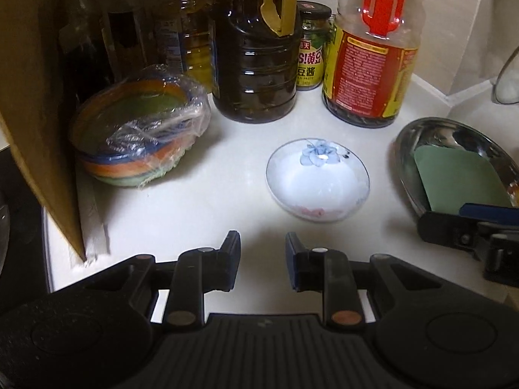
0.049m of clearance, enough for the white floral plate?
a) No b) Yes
a
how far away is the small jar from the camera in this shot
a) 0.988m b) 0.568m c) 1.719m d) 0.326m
d
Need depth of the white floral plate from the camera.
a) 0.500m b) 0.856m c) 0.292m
c
